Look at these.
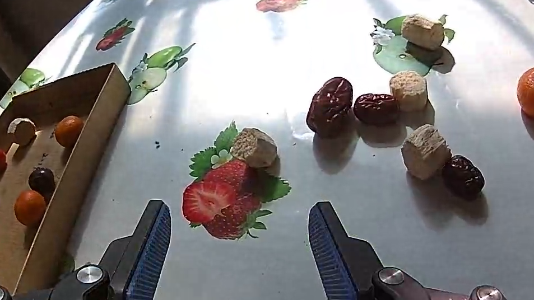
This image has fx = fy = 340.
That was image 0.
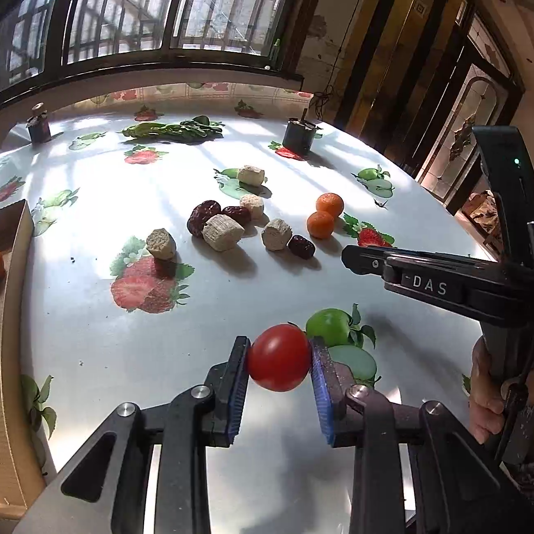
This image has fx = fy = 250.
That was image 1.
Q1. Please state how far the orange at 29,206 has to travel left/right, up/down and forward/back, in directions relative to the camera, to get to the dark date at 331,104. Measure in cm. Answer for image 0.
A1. right by 23.7, up by 8.3, back by 3.4

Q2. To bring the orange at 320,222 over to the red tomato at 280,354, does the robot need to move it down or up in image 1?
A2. down

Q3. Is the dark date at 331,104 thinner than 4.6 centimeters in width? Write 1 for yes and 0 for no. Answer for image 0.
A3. 1

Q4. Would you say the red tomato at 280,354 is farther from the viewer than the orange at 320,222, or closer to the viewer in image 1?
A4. closer

